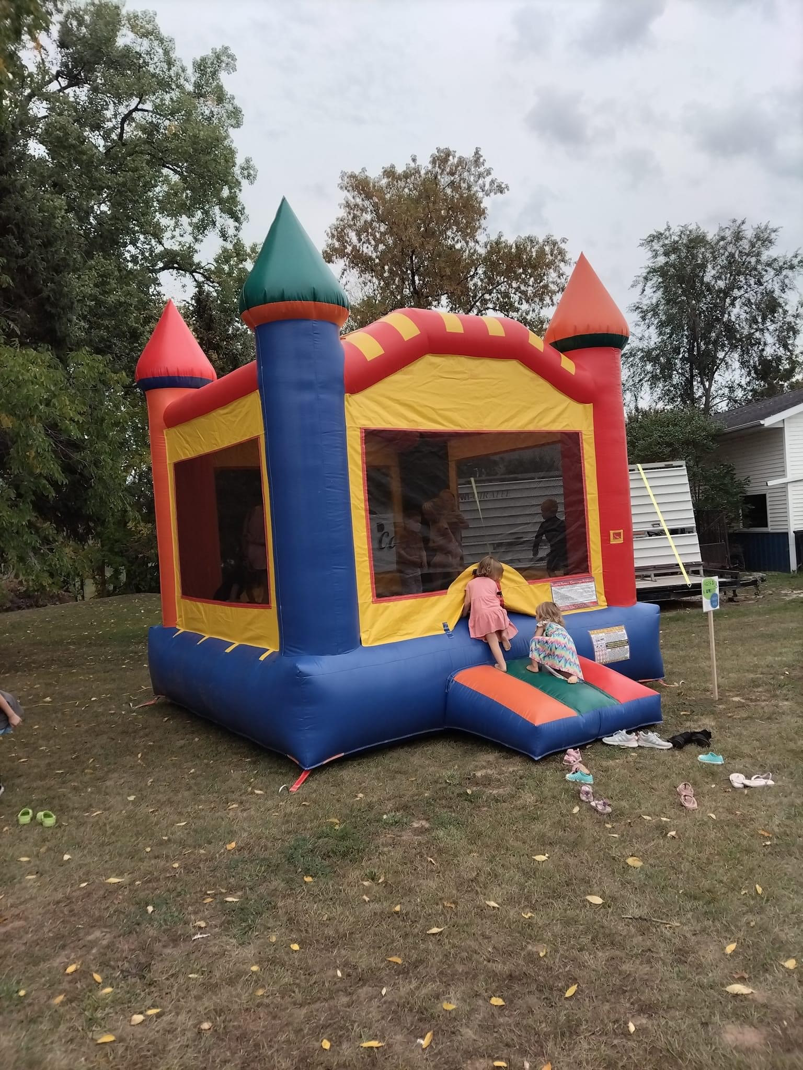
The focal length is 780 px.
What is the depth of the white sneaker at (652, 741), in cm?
535.2
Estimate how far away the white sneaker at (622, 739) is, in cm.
539.5
